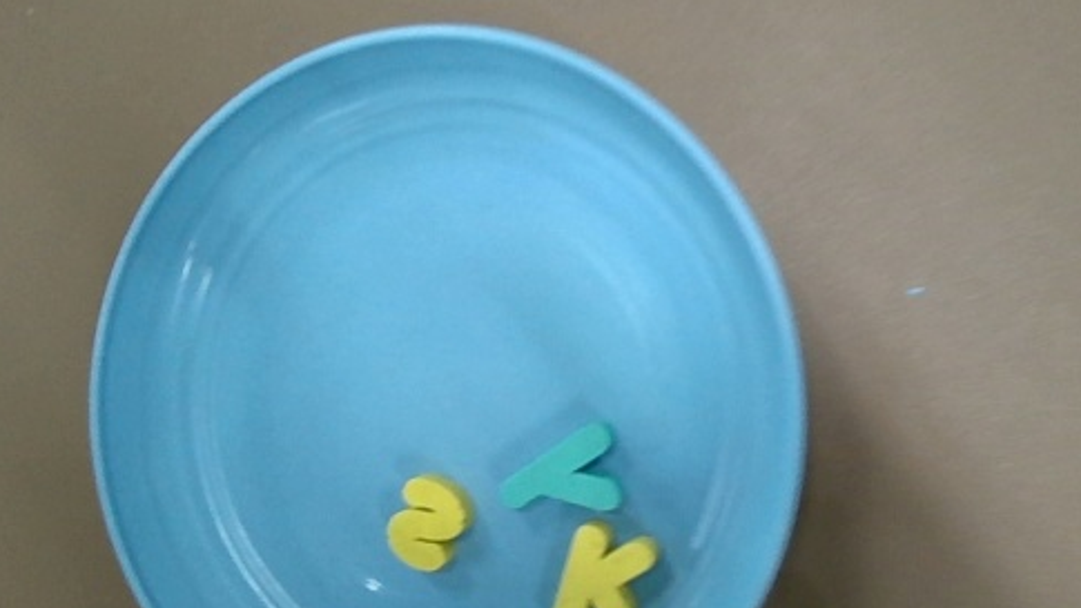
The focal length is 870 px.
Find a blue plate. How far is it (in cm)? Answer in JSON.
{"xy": [310, 223], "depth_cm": 24.4}
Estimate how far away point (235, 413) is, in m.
0.250
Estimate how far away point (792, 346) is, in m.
0.200
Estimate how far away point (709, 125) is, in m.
0.232
